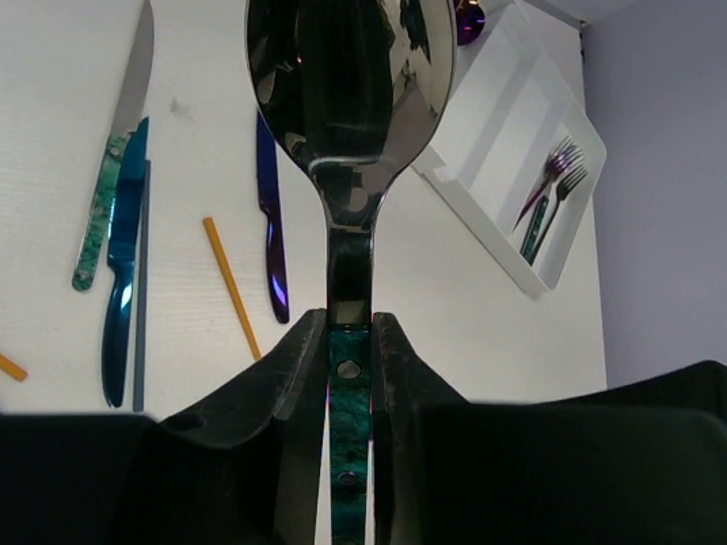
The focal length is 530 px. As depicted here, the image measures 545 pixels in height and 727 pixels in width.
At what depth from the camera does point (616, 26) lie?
81.2 centimetres

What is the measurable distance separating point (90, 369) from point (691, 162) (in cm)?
77.2

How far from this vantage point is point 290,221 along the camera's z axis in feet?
1.55

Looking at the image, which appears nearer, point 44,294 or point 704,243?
point 44,294

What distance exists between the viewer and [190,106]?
424 mm

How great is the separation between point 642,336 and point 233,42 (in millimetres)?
682

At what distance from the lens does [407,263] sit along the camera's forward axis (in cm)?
55.0

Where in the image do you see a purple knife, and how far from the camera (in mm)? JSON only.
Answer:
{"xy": [270, 220], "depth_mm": 457}

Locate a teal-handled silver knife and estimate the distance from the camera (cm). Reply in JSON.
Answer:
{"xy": [115, 160], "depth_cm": 38.1}

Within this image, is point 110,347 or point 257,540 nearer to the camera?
point 257,540

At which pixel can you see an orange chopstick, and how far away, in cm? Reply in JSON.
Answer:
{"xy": [232, 288], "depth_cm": 43.0}

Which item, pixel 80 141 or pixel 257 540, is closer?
pixel 257 540

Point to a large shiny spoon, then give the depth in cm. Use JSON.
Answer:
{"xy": [351, 52], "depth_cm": 10.3}

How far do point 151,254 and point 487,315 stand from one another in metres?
0.38

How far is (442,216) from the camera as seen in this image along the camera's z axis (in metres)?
0.59

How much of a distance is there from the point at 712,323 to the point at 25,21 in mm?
818

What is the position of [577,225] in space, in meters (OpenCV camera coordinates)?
(0.285, -0.062, 0.701)

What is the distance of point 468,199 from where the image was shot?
0.57 m

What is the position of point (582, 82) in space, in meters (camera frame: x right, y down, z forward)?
(0.337, -0.293, 0.804)

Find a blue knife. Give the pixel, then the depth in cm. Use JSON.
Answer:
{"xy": [121, 270], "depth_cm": 38.1}

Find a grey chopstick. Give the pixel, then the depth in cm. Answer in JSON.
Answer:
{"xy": [143, 297], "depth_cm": 38.9}

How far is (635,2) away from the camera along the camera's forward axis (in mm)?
785

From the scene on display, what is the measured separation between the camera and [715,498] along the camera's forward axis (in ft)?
0.10
